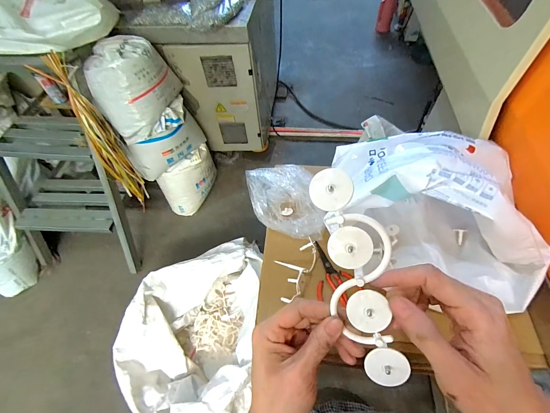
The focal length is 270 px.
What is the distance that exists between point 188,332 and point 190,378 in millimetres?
191

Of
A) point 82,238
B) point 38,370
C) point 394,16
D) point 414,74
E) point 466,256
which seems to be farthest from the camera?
point 394,16

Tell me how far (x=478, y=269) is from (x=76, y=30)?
4.613 feet

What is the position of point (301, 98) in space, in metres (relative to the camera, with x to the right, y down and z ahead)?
(0.196, -0.813, 2.058)

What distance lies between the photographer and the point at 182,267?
119.9 cm

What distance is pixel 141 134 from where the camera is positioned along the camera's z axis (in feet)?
3.64

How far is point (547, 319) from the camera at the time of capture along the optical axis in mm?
525

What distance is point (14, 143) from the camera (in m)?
1.16

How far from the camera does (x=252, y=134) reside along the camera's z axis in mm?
1508

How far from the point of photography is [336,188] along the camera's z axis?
0.22 meters

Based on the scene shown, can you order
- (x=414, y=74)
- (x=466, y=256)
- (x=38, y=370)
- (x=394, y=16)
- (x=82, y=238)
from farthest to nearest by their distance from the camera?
(x=394, y=16) > (x=414, y=74) > (x=82, y=238) > (x=38, y=370) > (x=466, y=256)

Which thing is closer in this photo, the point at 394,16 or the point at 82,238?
the point at 82,238

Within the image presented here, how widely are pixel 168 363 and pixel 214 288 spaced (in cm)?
35.3

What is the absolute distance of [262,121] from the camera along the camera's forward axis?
5.031 ft

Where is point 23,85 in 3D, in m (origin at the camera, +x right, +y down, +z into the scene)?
(-1.218, -0.587, 1.331)

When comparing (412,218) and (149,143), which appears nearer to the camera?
(412,218)

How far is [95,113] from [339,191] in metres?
1.13

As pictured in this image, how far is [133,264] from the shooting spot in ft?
4.36

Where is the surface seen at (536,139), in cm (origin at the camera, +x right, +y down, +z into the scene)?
(50.2, -12.9, 52.7)

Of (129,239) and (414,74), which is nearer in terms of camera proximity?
(129,239)

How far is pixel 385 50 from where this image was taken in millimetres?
2267

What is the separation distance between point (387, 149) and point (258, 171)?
1.031ft

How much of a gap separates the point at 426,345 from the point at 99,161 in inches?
48.12
